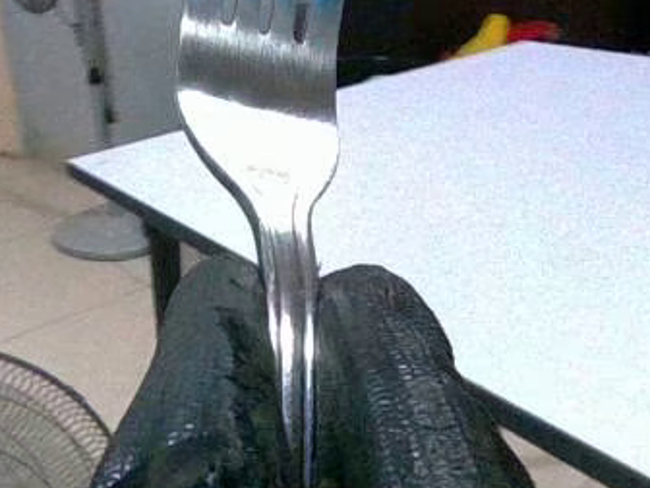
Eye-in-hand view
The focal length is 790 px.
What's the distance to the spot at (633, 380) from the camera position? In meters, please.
approx. 0.399 meters
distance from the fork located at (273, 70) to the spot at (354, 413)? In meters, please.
approx. 0.060 meters
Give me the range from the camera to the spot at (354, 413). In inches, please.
approx. 2.7 inches
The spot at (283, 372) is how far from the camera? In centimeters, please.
approx. 8.0 centimeters
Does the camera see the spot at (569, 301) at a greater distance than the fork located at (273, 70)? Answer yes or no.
yes
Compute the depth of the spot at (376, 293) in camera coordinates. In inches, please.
approx. 3.6 inches
